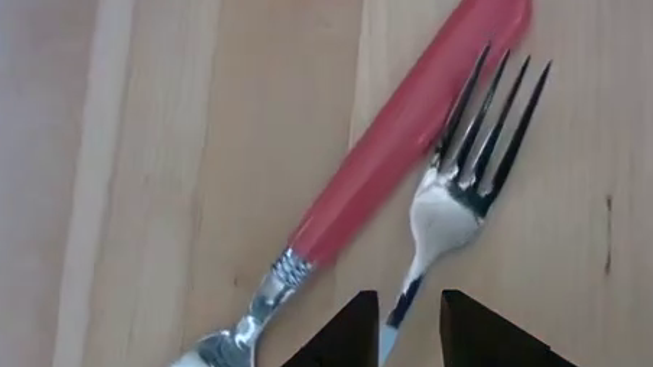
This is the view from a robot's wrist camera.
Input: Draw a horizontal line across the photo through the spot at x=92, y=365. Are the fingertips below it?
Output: No
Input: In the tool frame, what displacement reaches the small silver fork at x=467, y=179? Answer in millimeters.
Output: 19 millimeters right, then 23 millimeters up, then 32 millimeters forward
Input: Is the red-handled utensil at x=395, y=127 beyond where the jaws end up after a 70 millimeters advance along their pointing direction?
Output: No
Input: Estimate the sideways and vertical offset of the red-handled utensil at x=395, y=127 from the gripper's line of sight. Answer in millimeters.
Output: 1 millimeter left, 37 millimeters up
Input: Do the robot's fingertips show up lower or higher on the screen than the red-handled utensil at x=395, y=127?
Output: Lower
